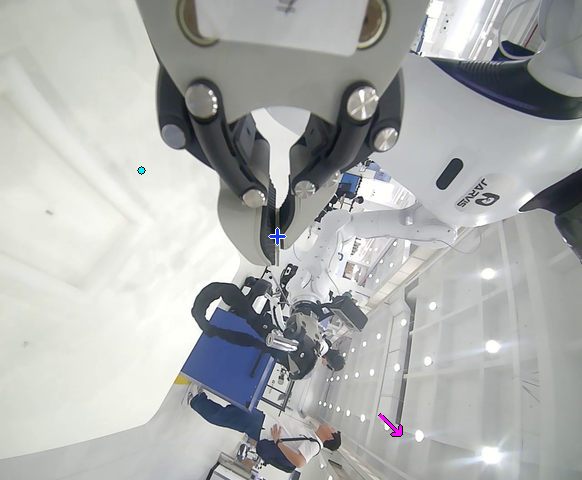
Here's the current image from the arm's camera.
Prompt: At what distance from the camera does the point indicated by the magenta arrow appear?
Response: 3.975 m from the camera.

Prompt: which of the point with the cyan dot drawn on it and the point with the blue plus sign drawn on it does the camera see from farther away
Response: The point with the cyan dot drawn on it, by depth.

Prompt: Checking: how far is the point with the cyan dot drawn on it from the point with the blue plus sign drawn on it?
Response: roughly 0.336 m

